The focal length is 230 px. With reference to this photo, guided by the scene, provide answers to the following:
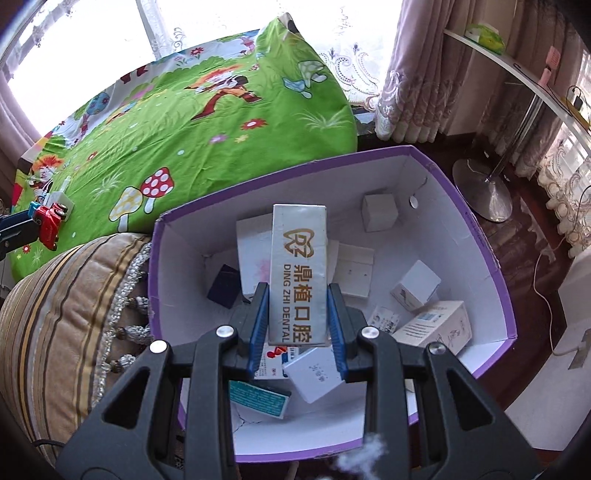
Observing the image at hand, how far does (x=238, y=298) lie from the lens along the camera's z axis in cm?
26.6

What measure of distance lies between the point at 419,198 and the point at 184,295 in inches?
11.86

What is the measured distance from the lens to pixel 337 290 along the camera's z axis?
11.1 centimetres

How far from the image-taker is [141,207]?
229 mm

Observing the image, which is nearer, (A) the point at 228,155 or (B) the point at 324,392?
(B) the point at 324,392

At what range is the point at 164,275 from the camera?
0.195 m

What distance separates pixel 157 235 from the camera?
19.9 cm

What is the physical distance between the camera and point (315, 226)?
0.126m

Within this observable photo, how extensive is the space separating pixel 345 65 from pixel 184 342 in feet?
3.430

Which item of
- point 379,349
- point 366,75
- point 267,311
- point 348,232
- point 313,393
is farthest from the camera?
point 366,75

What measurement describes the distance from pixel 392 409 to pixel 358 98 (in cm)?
117.6

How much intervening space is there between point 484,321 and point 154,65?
95.2cm

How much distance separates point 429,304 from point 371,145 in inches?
39.06

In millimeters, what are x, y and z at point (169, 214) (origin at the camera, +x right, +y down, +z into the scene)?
(-134, -15, 208)

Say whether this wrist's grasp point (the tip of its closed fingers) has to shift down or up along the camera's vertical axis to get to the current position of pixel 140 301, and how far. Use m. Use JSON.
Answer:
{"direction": "down", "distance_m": 0.030}

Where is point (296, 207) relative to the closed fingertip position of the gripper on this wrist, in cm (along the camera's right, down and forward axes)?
(-0.3, -4.9, 0.1)

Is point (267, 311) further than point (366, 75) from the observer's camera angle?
No

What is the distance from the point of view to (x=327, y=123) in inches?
10.47

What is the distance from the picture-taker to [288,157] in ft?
0.788

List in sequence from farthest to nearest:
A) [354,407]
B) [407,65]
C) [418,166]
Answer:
[407,65]
[418,166]
[354,407]

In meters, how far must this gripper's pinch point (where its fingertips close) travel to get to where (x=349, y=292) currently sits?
0.151

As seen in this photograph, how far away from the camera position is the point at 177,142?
0.927 feet

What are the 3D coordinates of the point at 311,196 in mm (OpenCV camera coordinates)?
(14, -37, 260)

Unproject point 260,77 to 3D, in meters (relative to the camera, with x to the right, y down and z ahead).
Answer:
(-0.077, -0.298, 0.370)

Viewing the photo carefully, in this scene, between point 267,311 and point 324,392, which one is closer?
point 267,311

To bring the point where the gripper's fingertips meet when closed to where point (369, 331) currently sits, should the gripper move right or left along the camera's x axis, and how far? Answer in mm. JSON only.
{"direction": "right", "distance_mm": 26}

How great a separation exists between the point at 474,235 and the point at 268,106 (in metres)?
0.314
